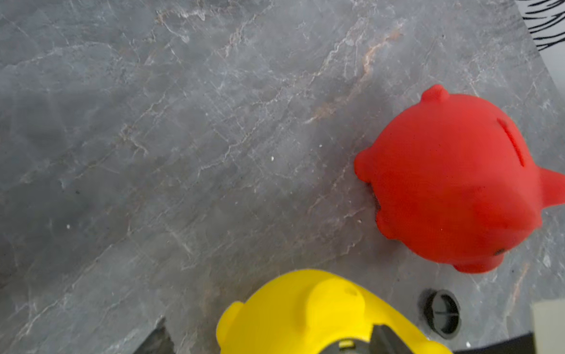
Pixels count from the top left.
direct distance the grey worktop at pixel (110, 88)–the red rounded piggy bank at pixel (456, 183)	226 millimeters
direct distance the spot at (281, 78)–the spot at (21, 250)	202 millimeters
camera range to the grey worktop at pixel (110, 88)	204 millimeters
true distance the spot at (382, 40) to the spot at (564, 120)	327 millimeters
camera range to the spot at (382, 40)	331 millimeters
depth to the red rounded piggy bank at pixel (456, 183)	204 millimeters
